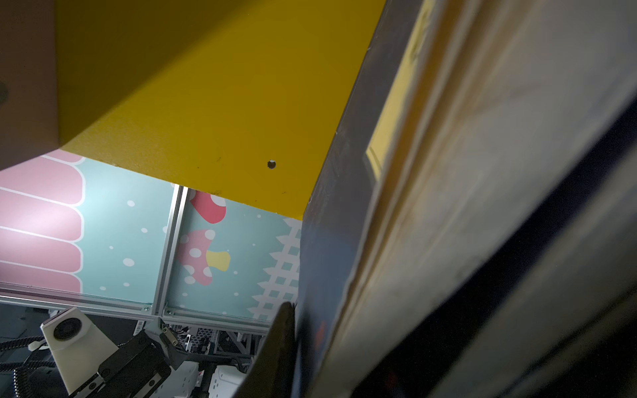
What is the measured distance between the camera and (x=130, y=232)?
1.900ft

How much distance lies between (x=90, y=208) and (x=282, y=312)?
69.4 centimetres

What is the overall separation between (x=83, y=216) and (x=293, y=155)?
0.676 metres

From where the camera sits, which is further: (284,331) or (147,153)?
(147,153)

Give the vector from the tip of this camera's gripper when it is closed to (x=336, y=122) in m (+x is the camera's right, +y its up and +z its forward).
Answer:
(0.017, 0.094, 0.059)

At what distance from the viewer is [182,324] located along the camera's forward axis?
702 millimetres

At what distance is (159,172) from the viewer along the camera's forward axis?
152mm

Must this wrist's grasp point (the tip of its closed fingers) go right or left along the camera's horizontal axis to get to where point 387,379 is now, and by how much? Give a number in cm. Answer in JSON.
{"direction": "right", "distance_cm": 2.0}

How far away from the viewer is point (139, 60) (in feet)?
0.409

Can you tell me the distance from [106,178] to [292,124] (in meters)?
0.593

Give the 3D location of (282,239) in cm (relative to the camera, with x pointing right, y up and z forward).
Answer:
(-9.1, -13.5, 65.5)

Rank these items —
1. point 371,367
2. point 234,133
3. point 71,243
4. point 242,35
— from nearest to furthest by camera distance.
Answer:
point 371,367 → point 242,35 → point 234,133 → point 71,243

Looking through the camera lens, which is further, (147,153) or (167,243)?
(167,243)

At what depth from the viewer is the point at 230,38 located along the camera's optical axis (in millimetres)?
127

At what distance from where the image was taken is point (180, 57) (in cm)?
12.7

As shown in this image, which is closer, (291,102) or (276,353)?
(276,353)

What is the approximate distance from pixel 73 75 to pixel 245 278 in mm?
661

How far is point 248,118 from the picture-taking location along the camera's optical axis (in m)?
0.145

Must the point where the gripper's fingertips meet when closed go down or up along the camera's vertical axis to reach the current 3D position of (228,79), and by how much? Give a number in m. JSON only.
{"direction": "up", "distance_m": 0.113}

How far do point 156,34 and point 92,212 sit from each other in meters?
0.635

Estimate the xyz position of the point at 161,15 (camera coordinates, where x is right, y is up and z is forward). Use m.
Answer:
(-0.081, 0.087, 0.118)

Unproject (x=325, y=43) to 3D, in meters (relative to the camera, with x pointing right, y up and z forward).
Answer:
(0.007, 0.082, 0.133)

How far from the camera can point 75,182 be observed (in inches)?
20.08

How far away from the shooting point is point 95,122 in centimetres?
13.4

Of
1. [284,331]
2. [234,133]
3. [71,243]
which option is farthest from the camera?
[71,243]

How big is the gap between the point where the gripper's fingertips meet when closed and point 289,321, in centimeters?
1.2

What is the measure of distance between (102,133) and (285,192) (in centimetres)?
11.9
